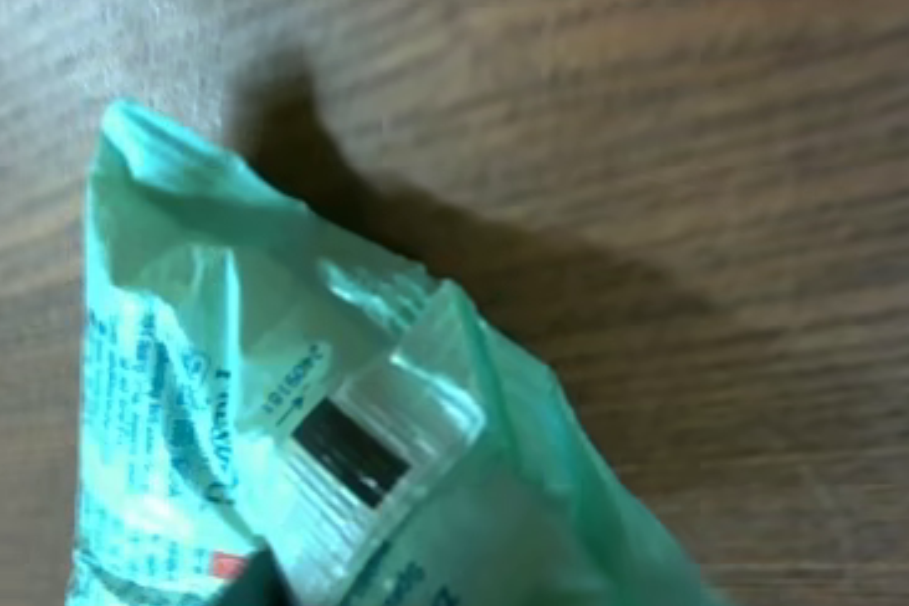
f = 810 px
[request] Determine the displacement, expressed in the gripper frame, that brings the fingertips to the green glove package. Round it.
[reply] left 0.00 meters, up 0.03 meters, back 0.01 meters
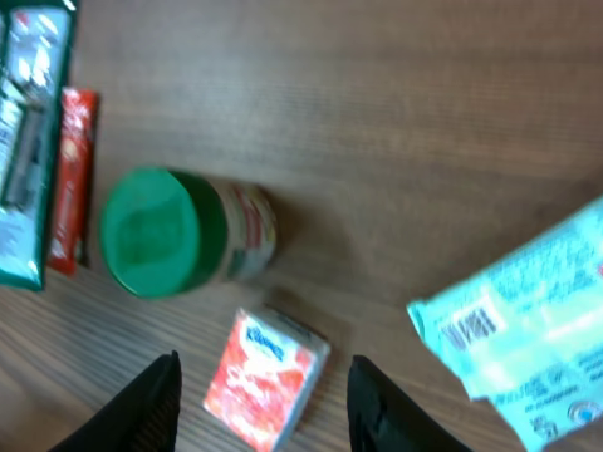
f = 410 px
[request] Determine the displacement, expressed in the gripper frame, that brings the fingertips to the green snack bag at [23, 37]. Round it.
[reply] left 0.21 meters, up 0.07 meters, forward 0.32 meters
